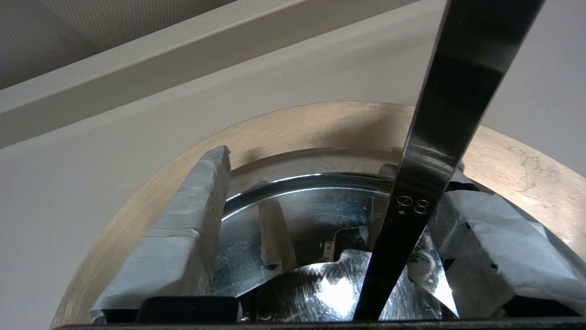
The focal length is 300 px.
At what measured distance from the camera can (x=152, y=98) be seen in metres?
0.187

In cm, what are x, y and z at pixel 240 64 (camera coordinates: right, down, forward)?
(-3.3, -6.1, 17.9)

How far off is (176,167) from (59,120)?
9.5 centimetres

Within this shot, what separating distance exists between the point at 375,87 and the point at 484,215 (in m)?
0.107

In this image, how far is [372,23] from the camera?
6.67 inches

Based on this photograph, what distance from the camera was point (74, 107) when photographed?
18.2 cm

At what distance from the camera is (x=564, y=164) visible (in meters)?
0.132

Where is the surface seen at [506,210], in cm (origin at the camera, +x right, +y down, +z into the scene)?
(5.0, 1.0, 6.9)

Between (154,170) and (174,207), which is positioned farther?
(154,170)

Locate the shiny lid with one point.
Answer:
[297, 211]

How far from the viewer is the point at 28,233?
18.4cm

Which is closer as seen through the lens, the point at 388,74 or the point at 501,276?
the point at 501,276

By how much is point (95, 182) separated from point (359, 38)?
182 millimetres

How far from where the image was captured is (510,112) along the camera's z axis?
143 mm

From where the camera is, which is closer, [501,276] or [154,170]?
[501,276]

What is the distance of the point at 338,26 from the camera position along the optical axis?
0.171 meters

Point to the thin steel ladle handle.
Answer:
[440, 137]

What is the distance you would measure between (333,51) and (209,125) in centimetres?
8.4

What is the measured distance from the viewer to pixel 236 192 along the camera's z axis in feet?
0.368
